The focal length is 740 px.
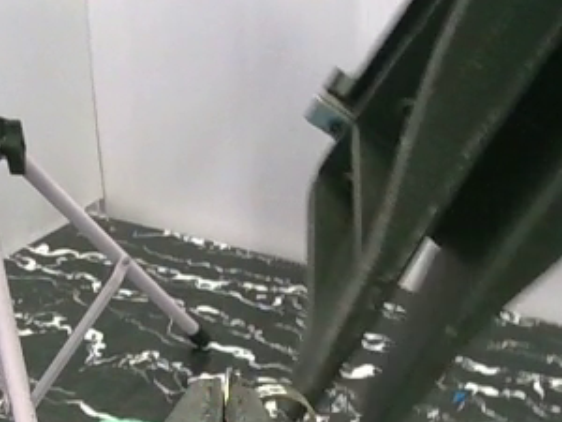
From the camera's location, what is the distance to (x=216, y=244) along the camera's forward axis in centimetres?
93.1

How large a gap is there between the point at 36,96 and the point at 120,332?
1.099ft

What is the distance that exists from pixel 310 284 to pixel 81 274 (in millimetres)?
697

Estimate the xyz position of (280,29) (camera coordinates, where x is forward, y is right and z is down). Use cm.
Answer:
(84.2, -0.2, -19.7)

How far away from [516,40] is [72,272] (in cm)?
76.2

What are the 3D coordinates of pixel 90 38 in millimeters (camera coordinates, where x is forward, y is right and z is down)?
(964, -245, -219)

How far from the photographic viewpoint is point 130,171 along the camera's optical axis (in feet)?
3.313

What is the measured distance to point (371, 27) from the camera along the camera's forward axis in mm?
797

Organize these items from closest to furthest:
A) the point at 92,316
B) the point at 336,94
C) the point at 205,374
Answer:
the point at 336,94 → the point at 92,316 → the point at 205,374

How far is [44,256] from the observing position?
890 mm

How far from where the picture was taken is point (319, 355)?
16.4 cm

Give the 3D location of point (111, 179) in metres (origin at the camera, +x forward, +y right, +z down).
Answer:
(1.031, -0.238, -0.044)

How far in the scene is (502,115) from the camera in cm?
15.9

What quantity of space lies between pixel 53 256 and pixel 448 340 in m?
0.795

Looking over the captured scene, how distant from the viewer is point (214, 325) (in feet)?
2.476

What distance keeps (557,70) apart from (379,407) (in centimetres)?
8.4

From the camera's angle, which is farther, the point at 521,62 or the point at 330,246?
the point at 330,246

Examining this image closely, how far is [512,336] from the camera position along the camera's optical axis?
752 millimetres

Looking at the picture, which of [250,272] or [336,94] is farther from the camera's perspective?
[250,272]

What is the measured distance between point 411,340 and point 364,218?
0.102ft

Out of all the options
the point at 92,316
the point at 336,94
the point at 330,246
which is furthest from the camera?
the point at 92,316

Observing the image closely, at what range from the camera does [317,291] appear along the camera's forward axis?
7.42 inches

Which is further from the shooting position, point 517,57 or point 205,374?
point 205,374
